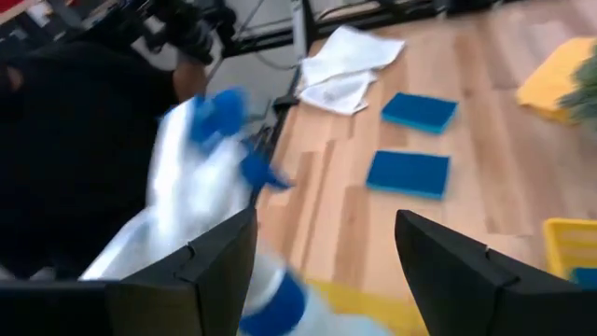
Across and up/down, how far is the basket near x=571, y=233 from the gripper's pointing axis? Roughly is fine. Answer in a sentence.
Aligning the claw with the basket near x=571, y=233 in the end effector's frame takes 248 mm right and 102 mm down.
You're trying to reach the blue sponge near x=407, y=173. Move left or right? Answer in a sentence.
The blue sponge near x=407, y=173 lies to the gripper's right.
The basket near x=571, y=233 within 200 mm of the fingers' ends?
No
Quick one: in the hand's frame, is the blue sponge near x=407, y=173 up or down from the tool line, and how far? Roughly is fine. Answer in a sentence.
The TCP, moving up or down in the gripper's own frame to center on the blue sponge near x=407, y=173, needs to go 99 mm down.
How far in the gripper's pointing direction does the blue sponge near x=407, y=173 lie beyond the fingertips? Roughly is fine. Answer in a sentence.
The blue sponge near x=407, y=173 lies ahead of the gripper tips, along the gripper axis, by 302 mm.
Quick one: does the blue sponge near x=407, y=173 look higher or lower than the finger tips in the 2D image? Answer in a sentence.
In the 2D image, the blue sponge near x=407, y=173 appears higher than the finger tips.
